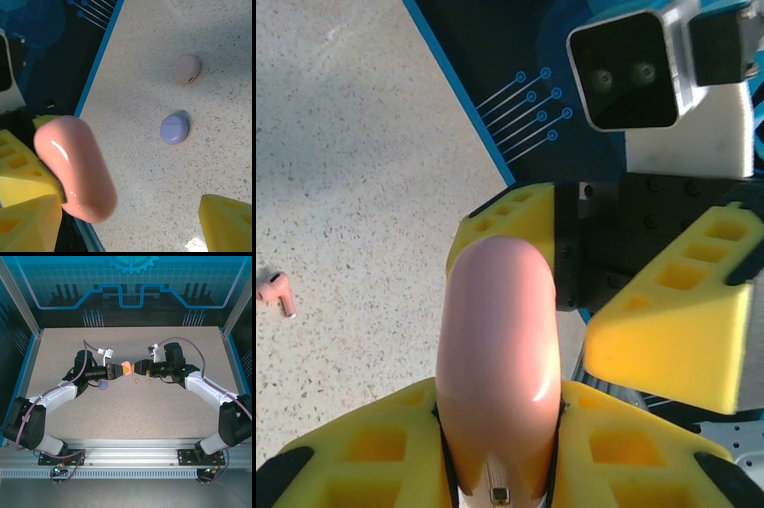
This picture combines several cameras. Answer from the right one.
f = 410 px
**How much jaw opening does the shiny pink pebble case seen at (498,349) require? Tell me briefly.**
Somewhere near 0.020 m.

**Longest visible extent of the shiny pink pebble case seen at (498,349)? Answer in a sentence.**
It's about 0.038 m long.

